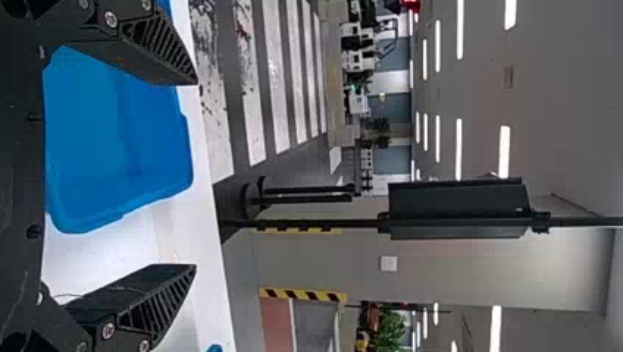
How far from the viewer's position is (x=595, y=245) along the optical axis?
85.99 inches

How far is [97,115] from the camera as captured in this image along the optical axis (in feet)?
1.438

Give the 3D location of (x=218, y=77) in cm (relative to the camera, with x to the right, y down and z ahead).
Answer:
(-68.1, -71.3, 230.3)

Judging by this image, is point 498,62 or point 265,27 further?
point 498,62

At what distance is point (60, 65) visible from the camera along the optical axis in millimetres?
385

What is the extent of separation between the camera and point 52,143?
1.223 ft

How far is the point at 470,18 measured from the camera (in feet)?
17.035

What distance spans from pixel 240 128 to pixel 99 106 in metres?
2.246

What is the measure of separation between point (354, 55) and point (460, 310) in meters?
6.755

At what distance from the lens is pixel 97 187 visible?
16.80 inches

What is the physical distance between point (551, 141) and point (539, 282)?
1.385 meters

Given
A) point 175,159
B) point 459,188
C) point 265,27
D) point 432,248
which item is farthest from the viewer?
point 265,27

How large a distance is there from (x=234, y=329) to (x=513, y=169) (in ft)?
11.467

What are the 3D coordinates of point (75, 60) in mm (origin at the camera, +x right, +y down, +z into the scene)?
(-304, -147, 405)

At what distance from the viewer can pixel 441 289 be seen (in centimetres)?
251.1

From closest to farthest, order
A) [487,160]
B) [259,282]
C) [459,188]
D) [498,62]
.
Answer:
[459,188] → [259,282] → [498,62] → [487,160]

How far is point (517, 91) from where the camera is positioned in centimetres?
361.0

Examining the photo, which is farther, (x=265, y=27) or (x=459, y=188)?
(x=265, y=27)

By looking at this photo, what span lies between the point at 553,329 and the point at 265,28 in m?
4.057

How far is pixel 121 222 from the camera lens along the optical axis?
0.476m

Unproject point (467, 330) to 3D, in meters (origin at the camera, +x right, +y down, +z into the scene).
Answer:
(2.675, 2.685, 5.406)

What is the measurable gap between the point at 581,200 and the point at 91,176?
127.82 inches

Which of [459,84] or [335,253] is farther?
[459,84]
